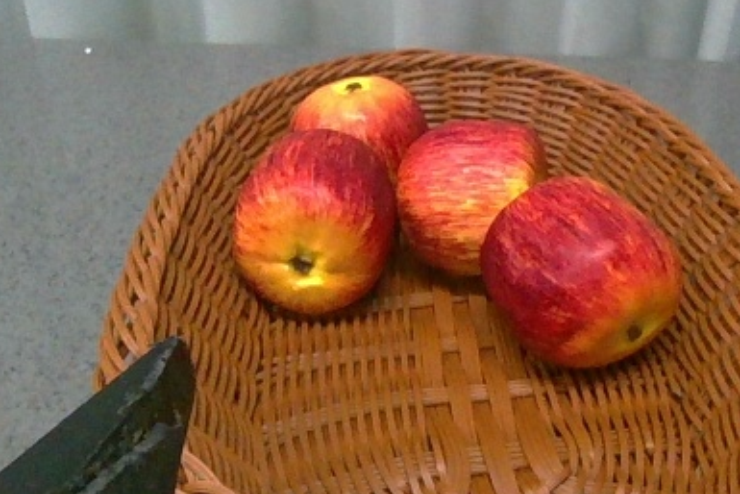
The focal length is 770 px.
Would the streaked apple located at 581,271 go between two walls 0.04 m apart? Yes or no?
no
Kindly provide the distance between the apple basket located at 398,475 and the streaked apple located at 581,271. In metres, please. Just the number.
0.091
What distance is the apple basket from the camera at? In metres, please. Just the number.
0.252
